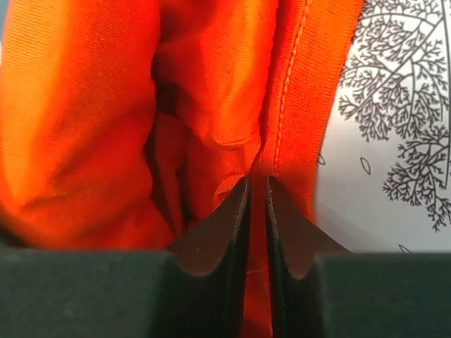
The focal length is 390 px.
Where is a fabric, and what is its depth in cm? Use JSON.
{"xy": [166, 76], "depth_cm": 13.7}
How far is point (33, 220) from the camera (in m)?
0.087
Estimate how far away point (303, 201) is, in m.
0.135
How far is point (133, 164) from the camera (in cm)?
11.4
